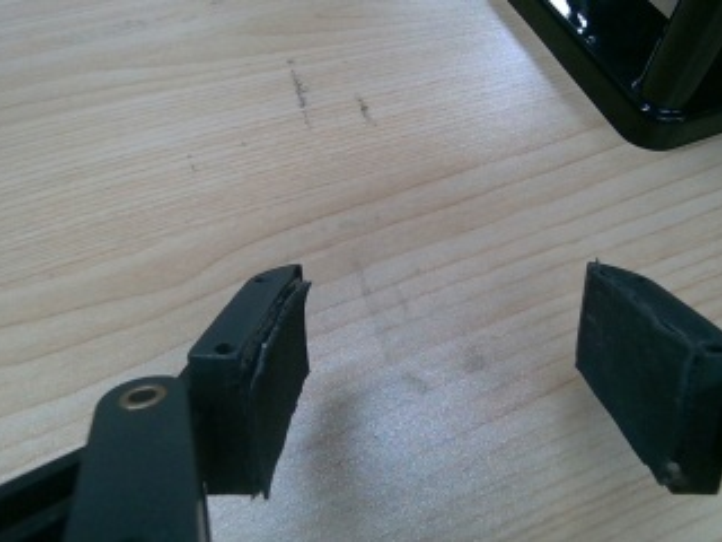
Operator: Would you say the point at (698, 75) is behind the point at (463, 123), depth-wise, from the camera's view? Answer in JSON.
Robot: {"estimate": false}
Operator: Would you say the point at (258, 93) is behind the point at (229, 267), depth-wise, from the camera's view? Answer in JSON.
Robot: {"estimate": true}
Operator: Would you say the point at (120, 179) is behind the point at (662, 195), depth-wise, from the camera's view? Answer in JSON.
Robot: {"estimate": true}
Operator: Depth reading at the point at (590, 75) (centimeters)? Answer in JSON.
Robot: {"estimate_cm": 16.9}
